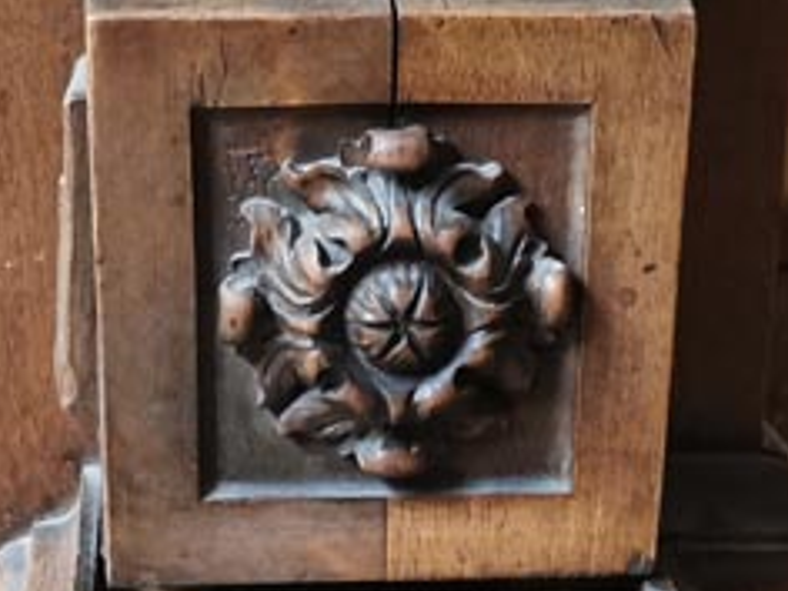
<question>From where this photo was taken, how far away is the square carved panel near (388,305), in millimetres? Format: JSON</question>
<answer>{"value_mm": 1081}</answer>
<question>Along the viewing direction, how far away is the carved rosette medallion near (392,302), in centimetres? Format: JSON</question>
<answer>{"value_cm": 108.1}</answer>
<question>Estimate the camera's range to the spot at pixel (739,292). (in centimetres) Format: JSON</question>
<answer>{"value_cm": 126.8}</answer>
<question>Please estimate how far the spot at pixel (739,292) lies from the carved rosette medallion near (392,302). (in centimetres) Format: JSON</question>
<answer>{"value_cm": 22.5}</answer>
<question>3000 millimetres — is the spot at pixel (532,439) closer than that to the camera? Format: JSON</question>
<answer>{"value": true}</answer>
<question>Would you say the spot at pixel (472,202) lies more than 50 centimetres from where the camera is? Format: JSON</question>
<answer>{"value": true}</answer>
